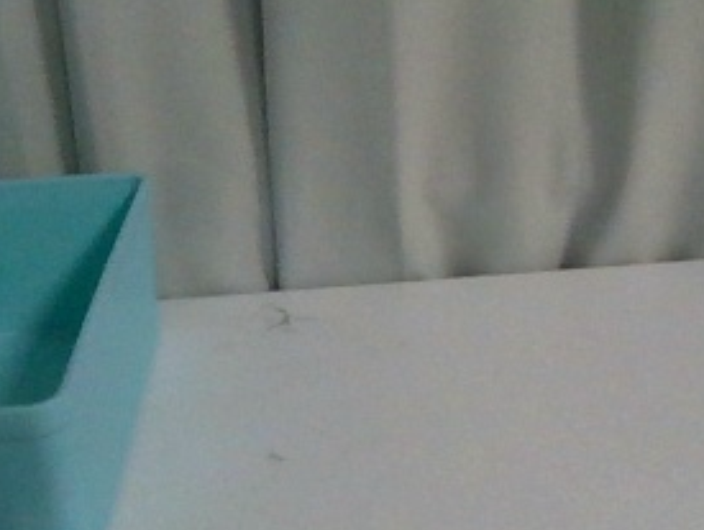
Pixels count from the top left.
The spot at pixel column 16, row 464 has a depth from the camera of 42.4 cm.
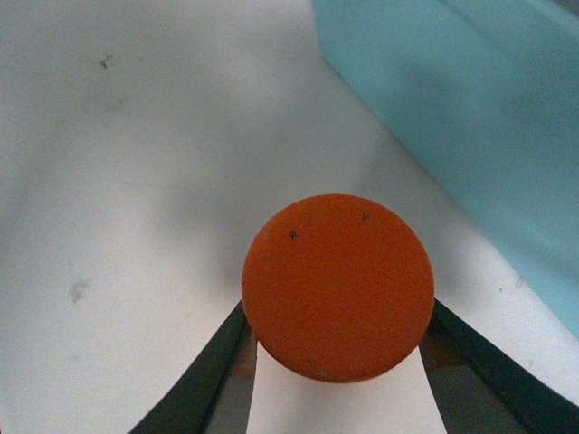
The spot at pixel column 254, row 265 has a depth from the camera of 8.1 cm.
